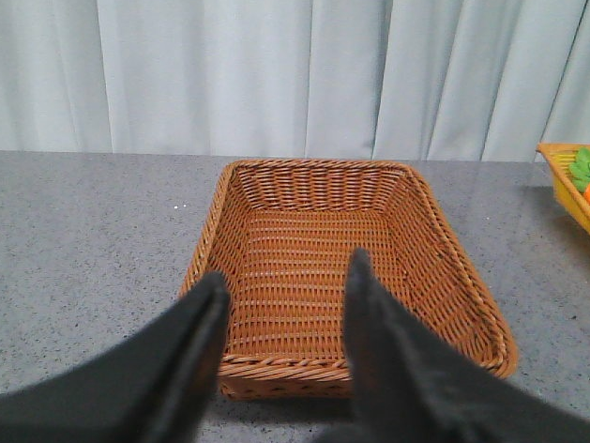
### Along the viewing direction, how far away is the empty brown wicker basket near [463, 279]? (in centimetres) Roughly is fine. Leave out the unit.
40

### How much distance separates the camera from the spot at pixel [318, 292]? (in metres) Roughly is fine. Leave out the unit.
0.46

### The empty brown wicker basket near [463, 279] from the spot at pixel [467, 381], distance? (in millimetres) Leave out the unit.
341

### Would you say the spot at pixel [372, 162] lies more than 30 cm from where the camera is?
Yes.

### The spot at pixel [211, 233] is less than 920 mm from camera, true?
Yes.

